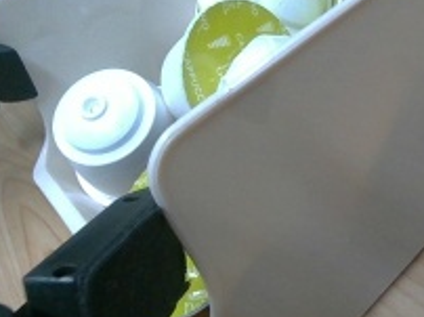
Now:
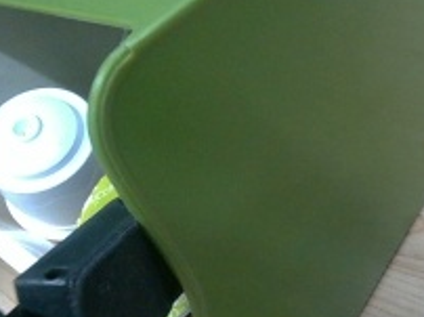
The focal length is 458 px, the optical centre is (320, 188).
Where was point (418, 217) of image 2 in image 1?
out of view
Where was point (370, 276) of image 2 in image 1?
out of view
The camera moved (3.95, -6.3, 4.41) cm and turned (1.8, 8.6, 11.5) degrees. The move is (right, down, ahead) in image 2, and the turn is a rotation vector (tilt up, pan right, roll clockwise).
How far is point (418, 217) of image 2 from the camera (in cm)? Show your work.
Same point in image 1: out of view, so can't triangulate
Estimated depth ≈ 19.0 cm
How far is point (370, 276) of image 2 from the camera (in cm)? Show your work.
Same point in image 1: out of view, so can't triangulate
Estimated depth ≈ 16.4 cm
